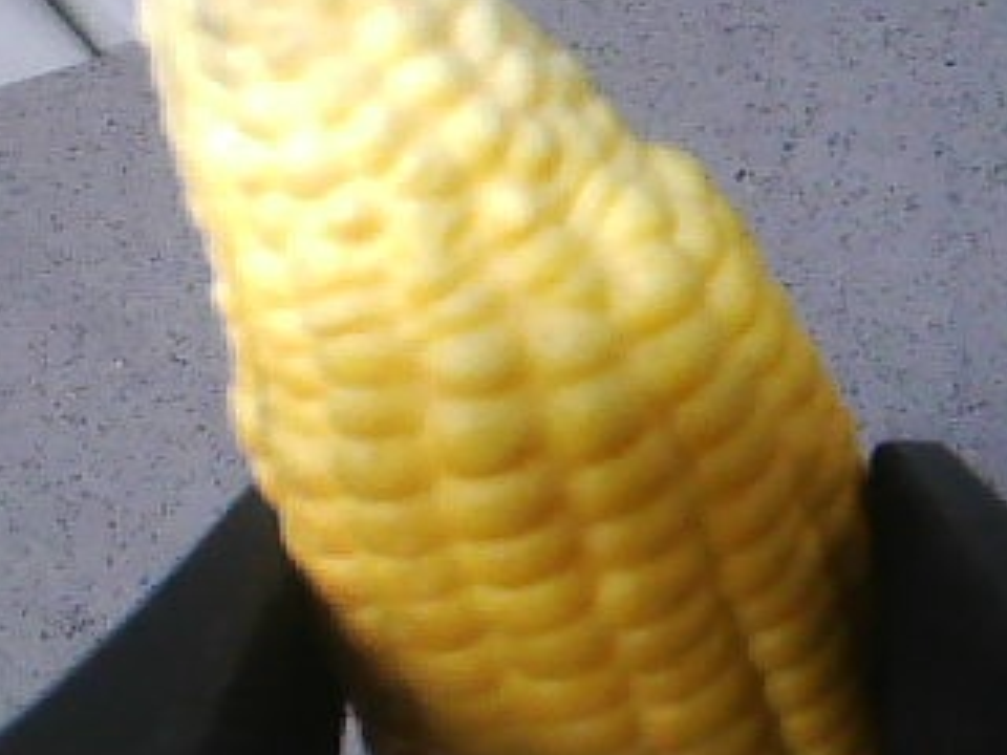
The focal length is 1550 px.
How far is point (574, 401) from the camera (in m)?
0.093
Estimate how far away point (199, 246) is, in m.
0.583
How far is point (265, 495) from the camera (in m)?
0.110
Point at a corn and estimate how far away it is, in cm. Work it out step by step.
Position in the image: (549, 435)
Edges: (281, 518), (792, 304)
Span in the image = sqrt((792 - 281)^2 + (518 - 304)^2) = 554 px
Actual span ≈ 3.6 cm
Distance from the camera = focal length * actual span / span in the image = 1550 * 3.6 / 554 = 10.1 cm
